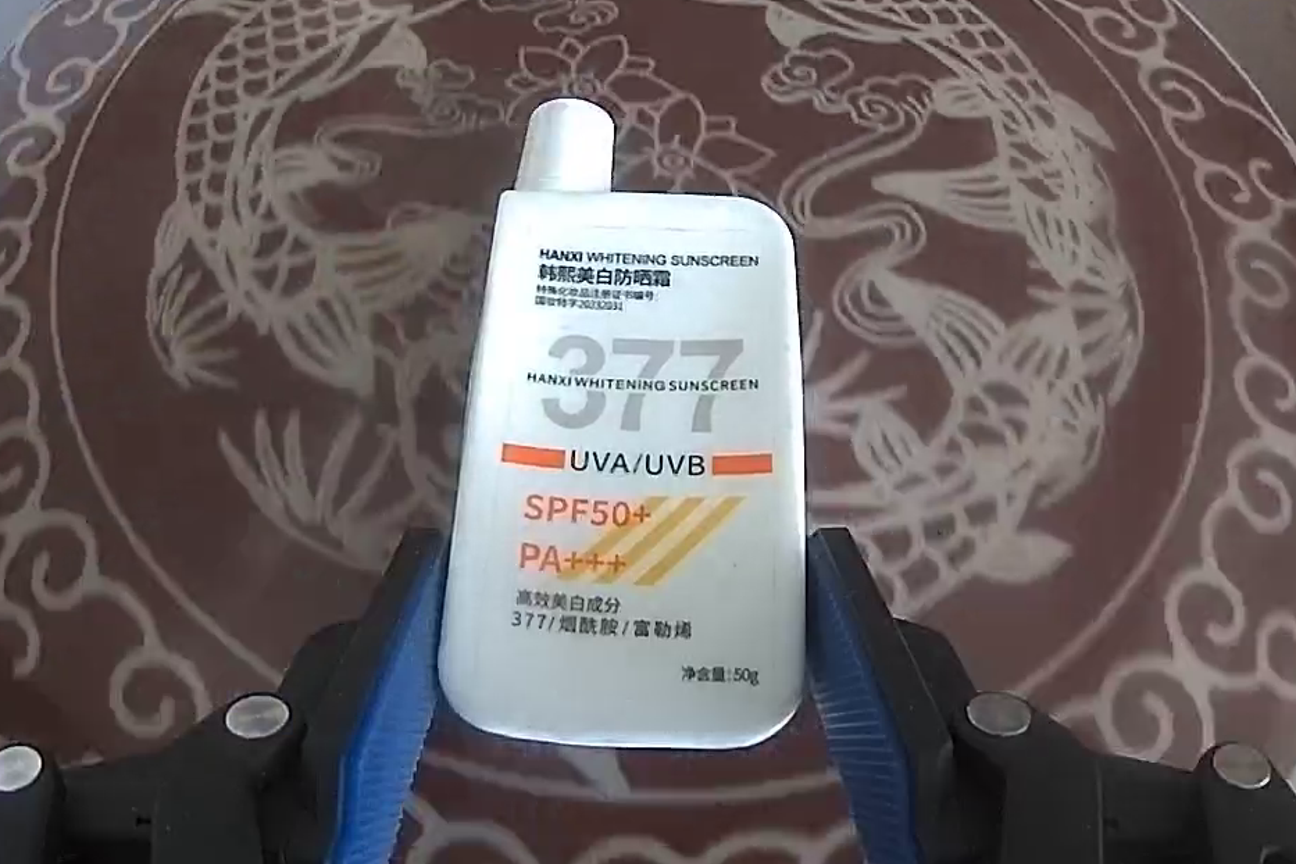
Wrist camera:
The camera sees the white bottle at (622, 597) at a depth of 10.8 centimetres.
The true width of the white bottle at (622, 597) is 4.8 centimetres.
